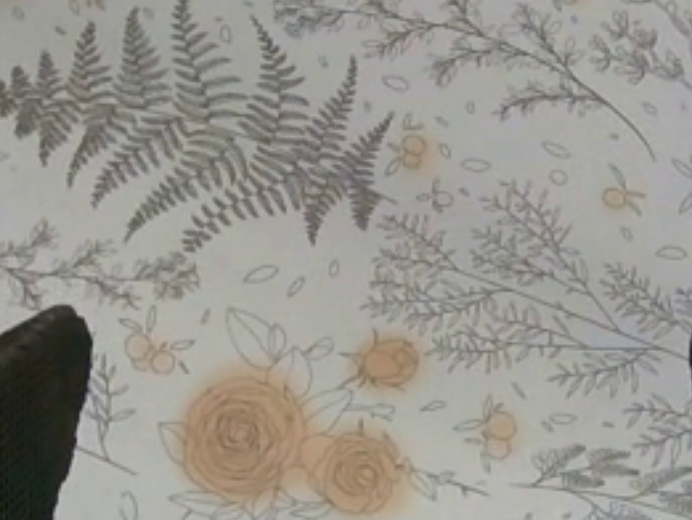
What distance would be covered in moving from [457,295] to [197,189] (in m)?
0.103

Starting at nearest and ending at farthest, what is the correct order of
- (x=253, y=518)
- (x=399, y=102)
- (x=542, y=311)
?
(x=253, y=518)
(x=542, y=311)
(x=399, y=102)

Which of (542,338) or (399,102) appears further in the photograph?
(399,102)

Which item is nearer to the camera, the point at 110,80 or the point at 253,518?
the point at 253,518

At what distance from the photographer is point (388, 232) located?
1.260ft

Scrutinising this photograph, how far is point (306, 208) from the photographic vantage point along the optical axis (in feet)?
1.267

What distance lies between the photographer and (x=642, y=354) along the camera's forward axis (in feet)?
1.222

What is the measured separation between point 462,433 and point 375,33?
0.522 feet

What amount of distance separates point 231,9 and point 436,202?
11.3 cm

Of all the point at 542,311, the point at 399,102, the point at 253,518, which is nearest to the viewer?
the point at 253,518

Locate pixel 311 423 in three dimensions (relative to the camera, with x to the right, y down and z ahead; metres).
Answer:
(-0.011, 0.056, 0.363)

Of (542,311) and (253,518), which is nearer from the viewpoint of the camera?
(253,518)

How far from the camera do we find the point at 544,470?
14.15 inches

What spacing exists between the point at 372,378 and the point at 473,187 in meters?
0.082

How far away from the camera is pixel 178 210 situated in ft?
1.263

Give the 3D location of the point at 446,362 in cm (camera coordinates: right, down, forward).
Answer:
(3.6, 3.6, 37.0)

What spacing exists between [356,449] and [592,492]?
0.082 meters

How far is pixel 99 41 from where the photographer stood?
0.406m

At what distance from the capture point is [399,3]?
413mm

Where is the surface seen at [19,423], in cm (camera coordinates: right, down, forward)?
(-3.8, 1.9, 12.4)

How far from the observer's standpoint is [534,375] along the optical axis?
36.9 centimetres

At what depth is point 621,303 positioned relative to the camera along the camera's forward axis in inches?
14.87

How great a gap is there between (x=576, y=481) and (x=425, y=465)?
52 mm
